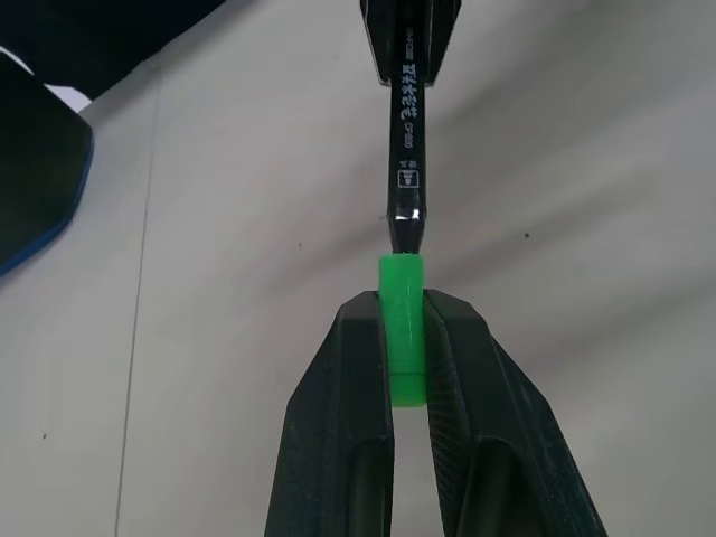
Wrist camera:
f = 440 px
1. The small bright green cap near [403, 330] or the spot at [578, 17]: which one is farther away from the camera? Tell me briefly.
I'd go with the spot at [578, 17].
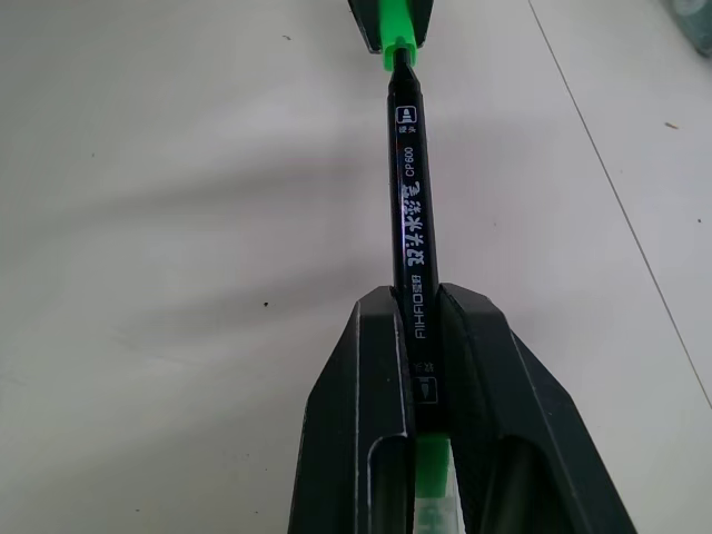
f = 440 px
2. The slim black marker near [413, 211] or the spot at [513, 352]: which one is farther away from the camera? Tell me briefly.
I'd go with the slim black marker near [413, 211].
